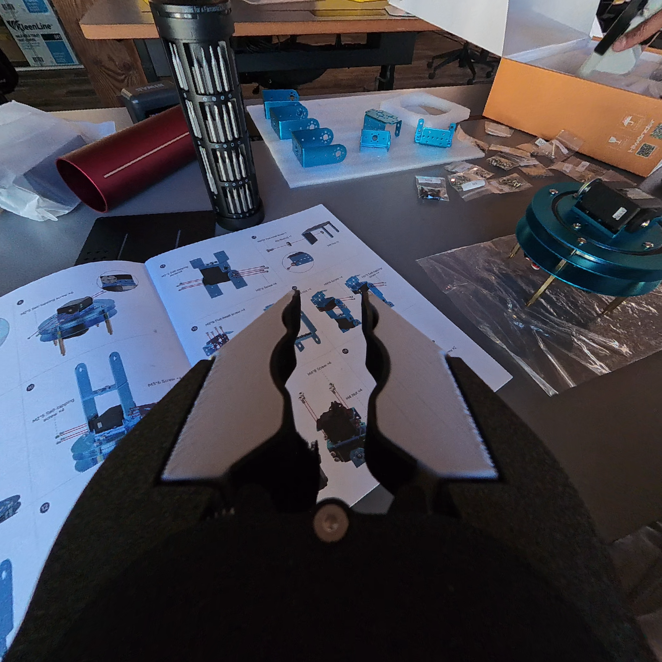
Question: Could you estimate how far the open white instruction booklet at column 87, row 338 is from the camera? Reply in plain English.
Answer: The range from the camera to the open white instruction booklet at column 87, row 338 is 23.5 centimetres.

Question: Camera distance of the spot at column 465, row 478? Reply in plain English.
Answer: The camera sees the spot at column 465, row 478 at a depth of 6.3 centimetres.

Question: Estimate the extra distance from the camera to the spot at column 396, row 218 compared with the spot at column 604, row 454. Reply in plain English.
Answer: From the camera, the spot at column 396, row 218 is more distant than the spot at column 604, row 454 by 15.5 centimetres.

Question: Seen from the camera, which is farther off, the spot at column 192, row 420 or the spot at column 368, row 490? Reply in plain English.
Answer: As for the spot at column 192, row 420 and the spot at column 368, row 490, the farther away is the spot at column 368, row 490.

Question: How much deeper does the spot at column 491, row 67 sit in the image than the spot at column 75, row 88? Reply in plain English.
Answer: In this image, the spot at column 491, row 67 is behind the spot at column 75, row 88 by roughly 53.1 centimetres.

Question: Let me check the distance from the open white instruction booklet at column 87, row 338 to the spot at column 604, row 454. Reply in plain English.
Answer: The open white instruction booklet at column 87, row 338 and the spot at column 604, row 454 sit about 38.3 centimetres from each other.

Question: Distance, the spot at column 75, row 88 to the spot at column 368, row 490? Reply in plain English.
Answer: A straight line from the spot at column 75, row 88 to the spot at column 368, row 490 would be 387.7 centimetres long.

